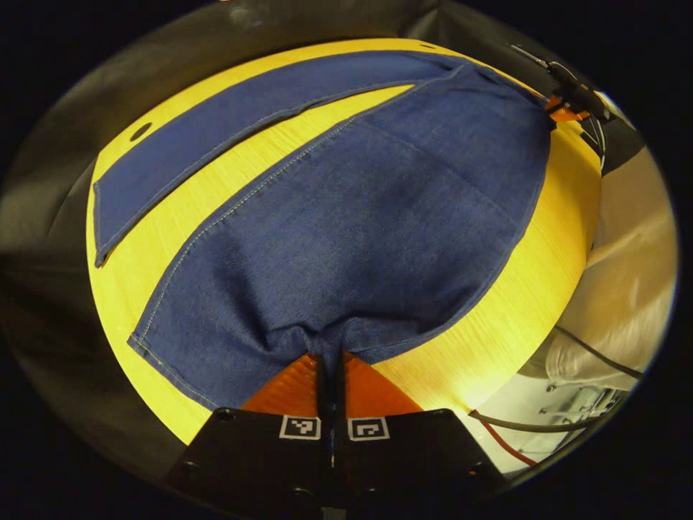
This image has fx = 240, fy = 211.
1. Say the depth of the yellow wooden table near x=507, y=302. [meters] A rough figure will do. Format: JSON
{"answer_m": 0.14}
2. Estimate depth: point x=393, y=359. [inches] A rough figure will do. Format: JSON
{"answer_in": 5}
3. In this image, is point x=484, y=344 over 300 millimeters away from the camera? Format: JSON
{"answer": false}
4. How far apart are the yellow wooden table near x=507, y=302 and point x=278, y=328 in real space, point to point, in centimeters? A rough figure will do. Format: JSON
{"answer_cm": 16}
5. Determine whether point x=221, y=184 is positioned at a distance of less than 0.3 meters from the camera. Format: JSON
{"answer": true}
